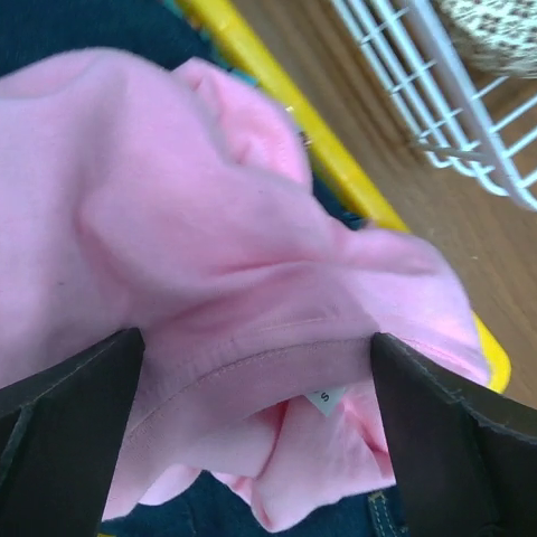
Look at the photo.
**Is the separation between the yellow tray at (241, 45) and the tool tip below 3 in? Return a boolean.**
false

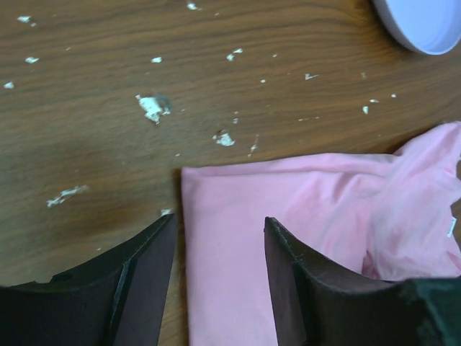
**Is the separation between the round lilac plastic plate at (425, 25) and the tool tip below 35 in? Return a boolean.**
true

